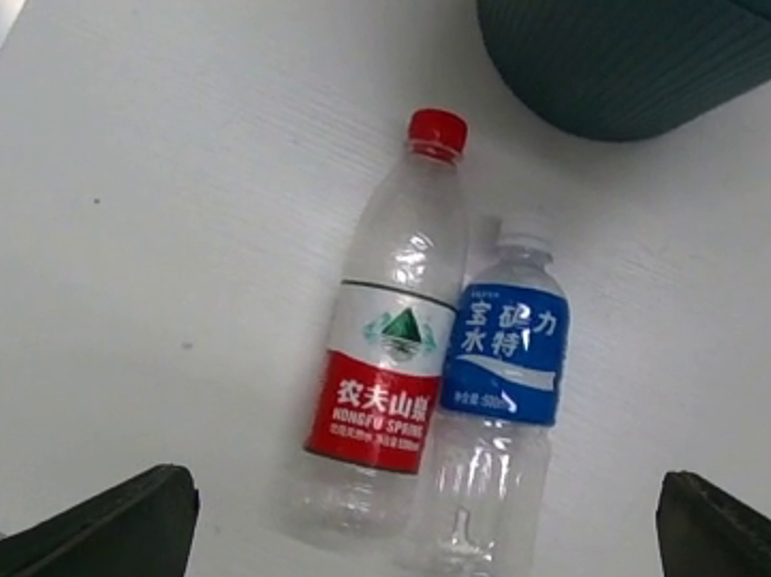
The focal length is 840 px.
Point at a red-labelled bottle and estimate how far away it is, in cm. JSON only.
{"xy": [404, 266], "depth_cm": 42.6}
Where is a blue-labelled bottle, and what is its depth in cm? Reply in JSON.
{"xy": [502, 364], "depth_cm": 43.0}
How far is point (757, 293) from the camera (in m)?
0.518
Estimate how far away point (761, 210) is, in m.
0.519
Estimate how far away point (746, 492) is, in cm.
51.8
